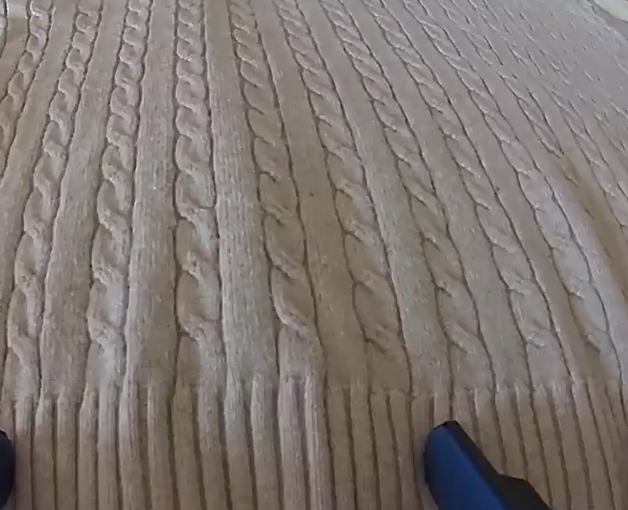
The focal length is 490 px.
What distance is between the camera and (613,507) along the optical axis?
107mm

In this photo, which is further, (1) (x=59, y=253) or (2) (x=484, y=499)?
(1) (x=59, y=253)

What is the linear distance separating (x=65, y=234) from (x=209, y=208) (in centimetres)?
4.4

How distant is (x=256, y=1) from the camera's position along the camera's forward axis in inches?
9.89

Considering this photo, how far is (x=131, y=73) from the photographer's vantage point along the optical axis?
0.607ft

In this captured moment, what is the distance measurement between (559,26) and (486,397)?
32.2 cm

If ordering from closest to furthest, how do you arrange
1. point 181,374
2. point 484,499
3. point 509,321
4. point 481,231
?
1. point 484,499
2. point 181,374
3. point 509,321
4. point 481,231

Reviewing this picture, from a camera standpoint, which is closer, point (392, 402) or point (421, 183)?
point (392, 402)

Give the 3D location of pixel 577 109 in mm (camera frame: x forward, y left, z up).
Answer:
(230, -144, 79)

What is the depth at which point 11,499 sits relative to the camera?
0.087 metres

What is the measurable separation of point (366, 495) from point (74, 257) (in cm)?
9.9

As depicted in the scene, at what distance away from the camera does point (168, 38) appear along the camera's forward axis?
8.03 inches

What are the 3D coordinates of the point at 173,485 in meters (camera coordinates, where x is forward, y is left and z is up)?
(0.097, 0.030, -0.051)

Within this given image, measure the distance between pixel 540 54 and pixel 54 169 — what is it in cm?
27.6

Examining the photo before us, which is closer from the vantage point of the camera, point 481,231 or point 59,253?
point 59,253

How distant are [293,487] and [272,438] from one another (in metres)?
0.013

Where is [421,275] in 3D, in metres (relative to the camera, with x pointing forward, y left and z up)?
(0.144, -0.032, -0.006)

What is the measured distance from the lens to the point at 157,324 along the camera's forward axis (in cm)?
11.8

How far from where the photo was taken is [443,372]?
12.5 centimetres

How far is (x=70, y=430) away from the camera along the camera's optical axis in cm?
9.8

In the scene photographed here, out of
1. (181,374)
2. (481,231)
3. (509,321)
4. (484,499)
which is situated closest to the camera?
(484,499)

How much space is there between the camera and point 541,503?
78 millimetres

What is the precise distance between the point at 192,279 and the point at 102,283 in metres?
0.025
